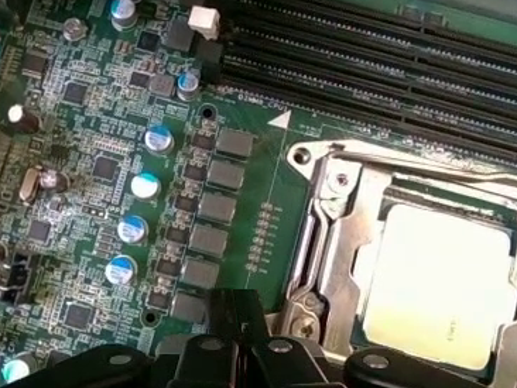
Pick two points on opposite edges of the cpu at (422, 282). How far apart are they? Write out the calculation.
Real size ~ 4.4 cm
Edges: (373, 269), (515, 306)
Size in pixels = sqrt((515 - 373)**2 + (306 - 269)**2) = 147 px
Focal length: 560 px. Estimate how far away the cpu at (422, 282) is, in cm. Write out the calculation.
Depth = focal length * real size / size in pixels = 560 * 4.4 / 147 = 16.8 cm
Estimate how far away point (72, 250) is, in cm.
17.1
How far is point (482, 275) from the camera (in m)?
0.164
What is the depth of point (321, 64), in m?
0.177
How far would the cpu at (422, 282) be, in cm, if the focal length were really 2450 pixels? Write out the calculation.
Depth = focal length * real size / size in pixels = 2450 * 4.4 / 147 = 73.3 cm
